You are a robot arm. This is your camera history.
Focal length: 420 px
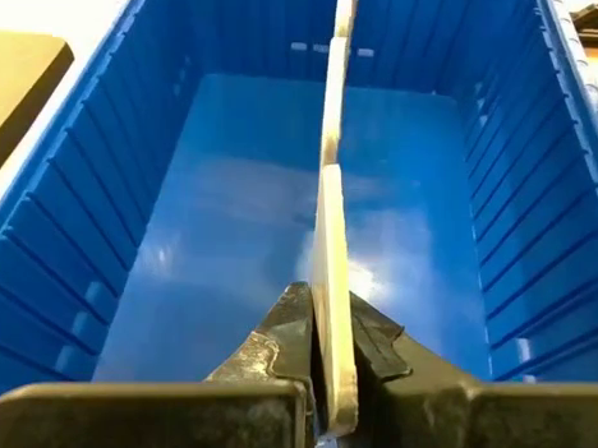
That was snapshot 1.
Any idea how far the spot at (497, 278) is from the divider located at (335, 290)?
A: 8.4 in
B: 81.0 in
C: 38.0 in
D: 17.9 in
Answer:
A
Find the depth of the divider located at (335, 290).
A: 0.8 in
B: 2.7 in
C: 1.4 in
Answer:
B
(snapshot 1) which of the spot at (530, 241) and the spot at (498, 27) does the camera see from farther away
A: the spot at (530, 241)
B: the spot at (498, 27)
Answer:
B
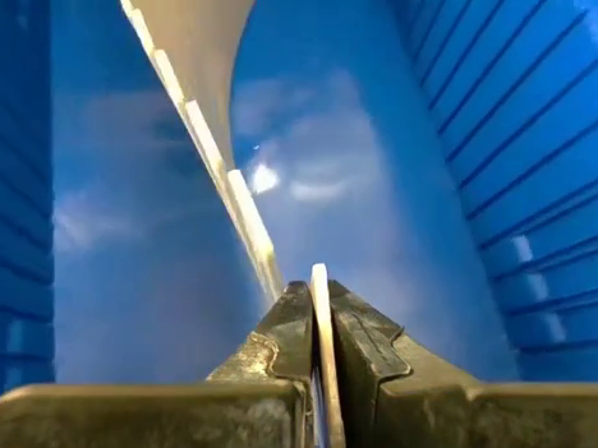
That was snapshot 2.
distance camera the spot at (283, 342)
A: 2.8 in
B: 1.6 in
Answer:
A
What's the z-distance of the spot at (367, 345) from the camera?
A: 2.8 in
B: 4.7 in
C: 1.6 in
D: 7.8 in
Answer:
A
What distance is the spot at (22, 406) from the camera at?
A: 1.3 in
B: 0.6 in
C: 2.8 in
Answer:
A
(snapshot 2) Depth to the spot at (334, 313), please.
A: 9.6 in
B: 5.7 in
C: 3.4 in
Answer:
C
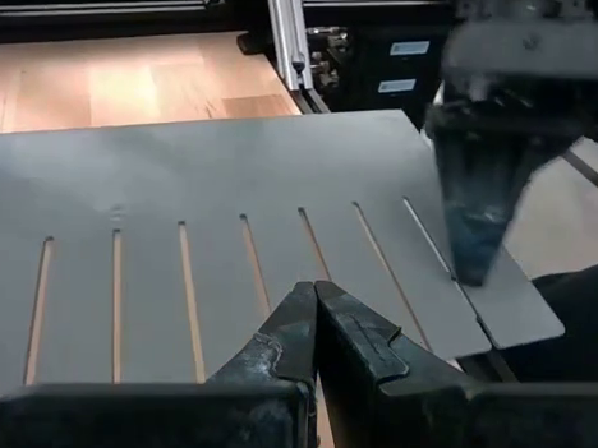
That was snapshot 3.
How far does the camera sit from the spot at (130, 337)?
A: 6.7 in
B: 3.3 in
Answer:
A
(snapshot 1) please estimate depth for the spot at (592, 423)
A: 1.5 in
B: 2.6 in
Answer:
A
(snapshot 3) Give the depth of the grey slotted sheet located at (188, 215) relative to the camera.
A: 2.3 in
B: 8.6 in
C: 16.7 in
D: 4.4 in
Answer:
B
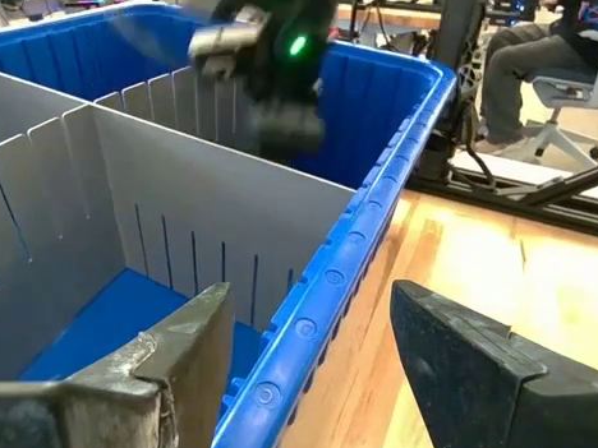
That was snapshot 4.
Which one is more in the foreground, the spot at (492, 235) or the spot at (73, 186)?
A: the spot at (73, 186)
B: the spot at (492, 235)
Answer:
A
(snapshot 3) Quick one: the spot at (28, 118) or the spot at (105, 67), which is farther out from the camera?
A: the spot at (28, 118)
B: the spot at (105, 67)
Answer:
B
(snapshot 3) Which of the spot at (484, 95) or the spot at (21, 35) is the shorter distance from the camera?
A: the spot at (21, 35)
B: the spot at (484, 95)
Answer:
B
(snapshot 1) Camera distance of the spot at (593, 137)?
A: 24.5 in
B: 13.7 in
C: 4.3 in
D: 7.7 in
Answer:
D
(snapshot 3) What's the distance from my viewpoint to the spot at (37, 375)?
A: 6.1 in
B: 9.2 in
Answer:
A
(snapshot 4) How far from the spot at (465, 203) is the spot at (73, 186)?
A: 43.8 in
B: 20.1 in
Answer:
B
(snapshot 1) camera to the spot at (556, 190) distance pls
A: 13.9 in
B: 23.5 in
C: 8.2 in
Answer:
C
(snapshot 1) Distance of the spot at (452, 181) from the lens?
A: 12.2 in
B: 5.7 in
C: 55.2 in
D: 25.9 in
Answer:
A
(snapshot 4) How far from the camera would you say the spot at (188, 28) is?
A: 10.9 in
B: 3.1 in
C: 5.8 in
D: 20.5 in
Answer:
D
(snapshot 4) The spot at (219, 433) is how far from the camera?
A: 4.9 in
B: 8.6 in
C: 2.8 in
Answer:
A
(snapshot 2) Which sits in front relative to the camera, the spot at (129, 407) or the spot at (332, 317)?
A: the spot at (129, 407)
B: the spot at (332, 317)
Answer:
A
